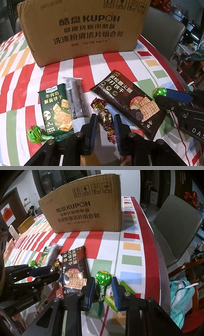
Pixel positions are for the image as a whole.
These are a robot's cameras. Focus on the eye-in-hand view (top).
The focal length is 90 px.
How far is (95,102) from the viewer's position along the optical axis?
0.417 feet

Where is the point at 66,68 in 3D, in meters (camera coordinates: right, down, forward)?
(-0.070, -0.030, 0.178)

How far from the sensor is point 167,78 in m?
0.185

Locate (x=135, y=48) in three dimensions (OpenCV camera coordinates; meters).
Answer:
(0.091, -0.098, 0.239)

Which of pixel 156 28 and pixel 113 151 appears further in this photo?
pixel 156 28

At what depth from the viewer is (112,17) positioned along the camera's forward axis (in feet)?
0.447

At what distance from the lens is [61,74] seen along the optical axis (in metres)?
0.169

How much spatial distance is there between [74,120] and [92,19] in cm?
15.3

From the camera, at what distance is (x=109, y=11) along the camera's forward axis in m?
0.125

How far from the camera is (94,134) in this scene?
0.285 ft

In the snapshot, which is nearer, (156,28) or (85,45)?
(85,45)

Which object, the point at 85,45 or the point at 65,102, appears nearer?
the point at 65,102

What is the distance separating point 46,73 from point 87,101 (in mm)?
108

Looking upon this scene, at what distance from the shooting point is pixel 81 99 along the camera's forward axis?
12.5 cm

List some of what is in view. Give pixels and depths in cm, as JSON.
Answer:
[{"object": "box", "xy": [83, 26], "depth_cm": 13.9}, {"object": "foil-wrapped chocolate", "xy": [106, 119], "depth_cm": 11.1}, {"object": "green cracker packet", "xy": [55, 109], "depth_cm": 11.8}]

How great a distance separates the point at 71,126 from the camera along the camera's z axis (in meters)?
0.109

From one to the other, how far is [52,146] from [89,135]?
1.37 inches

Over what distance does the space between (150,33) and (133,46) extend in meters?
0.513
